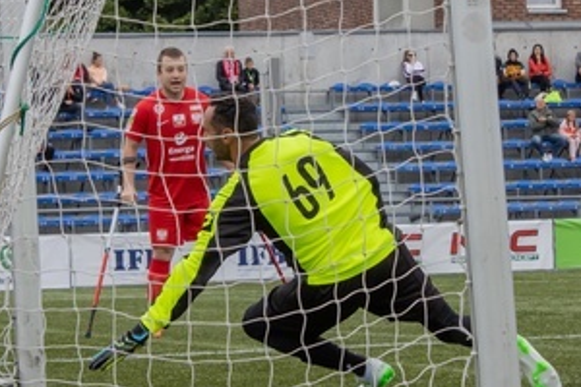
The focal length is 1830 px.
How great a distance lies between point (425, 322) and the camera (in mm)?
8228

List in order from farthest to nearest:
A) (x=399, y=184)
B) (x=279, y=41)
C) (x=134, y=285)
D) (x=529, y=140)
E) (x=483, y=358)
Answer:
(x=529, y=140)
(x=134, y=285)
(x=279, y=41)
(x=399, y=184)
(x=483, y=358)

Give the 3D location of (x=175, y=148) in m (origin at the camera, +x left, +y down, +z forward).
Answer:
(0.74, -0.29, 11.75)

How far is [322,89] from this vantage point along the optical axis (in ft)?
29.9

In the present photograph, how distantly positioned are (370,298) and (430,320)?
0.94 feet

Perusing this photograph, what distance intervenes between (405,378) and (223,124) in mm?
2091

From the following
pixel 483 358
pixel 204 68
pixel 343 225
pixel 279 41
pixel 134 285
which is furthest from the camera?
pixel 204 68

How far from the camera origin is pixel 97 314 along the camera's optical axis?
1691cm

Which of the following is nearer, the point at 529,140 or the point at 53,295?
the point at 53,295

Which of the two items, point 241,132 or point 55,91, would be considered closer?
point 55,91

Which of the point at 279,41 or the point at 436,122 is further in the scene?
the point at 279,41

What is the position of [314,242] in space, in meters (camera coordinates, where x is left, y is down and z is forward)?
(-0.11, 0.22, 8.09)

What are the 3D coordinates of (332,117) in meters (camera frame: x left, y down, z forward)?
(-0.22, -0.40, 9.57)

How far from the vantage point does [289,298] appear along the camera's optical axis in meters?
8.37

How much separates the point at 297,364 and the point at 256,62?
199cm

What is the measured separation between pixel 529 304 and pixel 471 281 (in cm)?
1045

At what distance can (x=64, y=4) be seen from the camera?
703cm

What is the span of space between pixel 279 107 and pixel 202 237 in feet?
3.29

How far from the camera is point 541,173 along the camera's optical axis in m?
30.3

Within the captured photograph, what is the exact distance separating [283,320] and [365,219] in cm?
77

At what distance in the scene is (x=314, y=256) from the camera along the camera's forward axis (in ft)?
26.6

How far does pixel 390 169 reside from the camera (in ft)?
29.0

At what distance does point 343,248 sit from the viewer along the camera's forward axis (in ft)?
26.6
